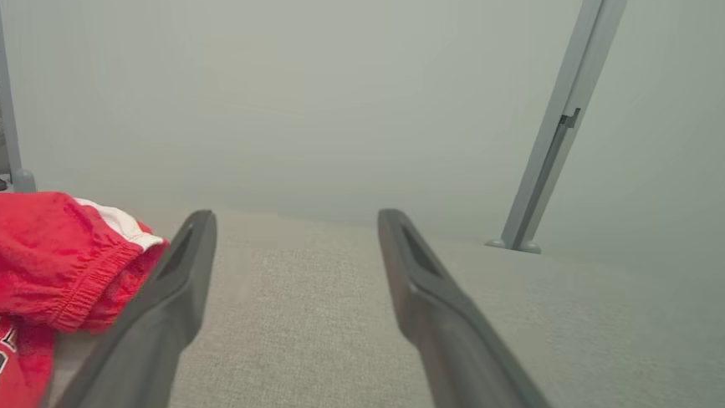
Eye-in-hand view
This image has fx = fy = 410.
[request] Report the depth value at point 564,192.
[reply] 801 mm
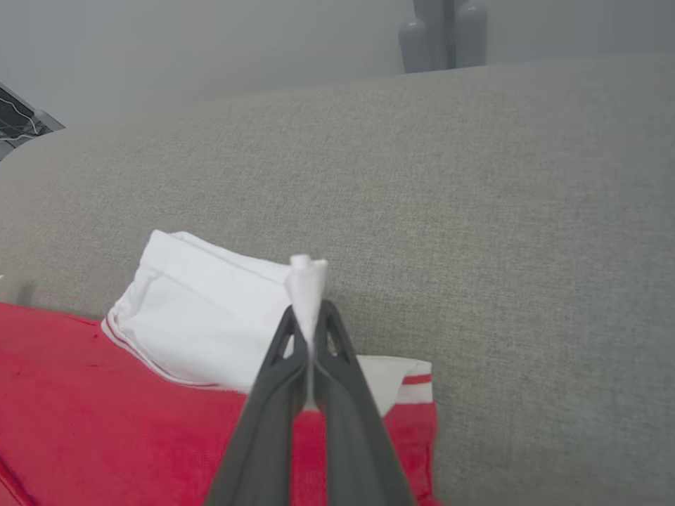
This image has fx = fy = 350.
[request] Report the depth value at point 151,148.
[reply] 333 mm
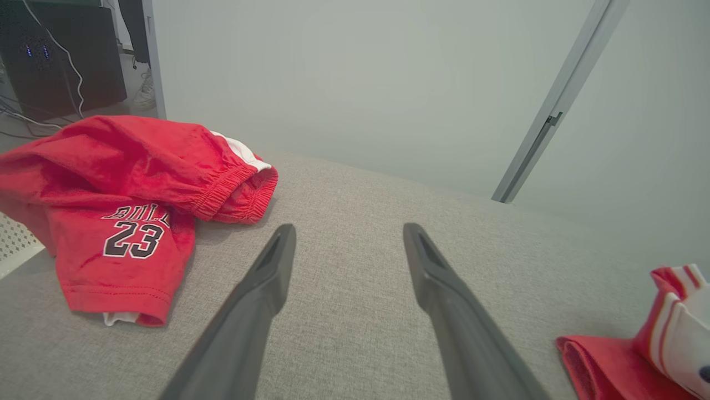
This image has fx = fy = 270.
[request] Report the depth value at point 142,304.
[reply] 173 mm
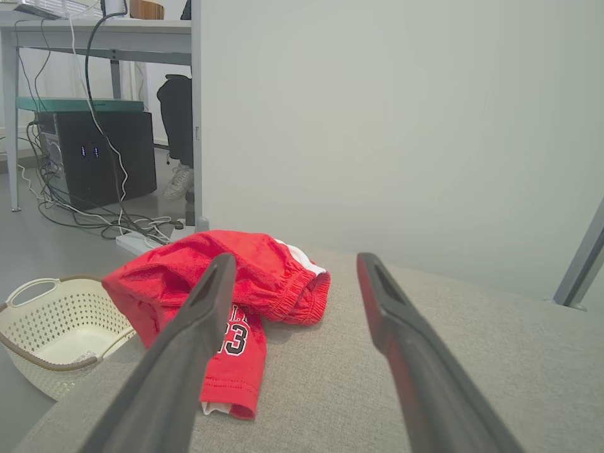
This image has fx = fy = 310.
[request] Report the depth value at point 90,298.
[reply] 788 mm
